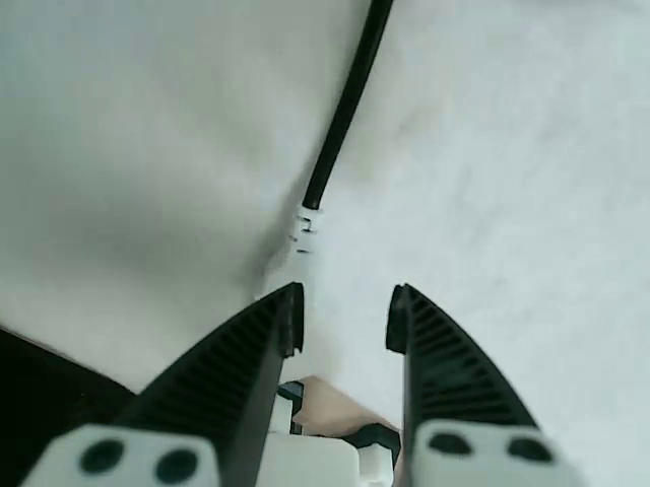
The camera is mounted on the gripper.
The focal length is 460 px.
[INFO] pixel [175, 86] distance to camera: 12.8 cm
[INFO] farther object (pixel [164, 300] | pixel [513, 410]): Pixel [164, 300]
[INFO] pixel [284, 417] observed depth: 18.5 cm
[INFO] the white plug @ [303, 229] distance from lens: 15.1 cm
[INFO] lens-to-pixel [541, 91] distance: 12.7 cm
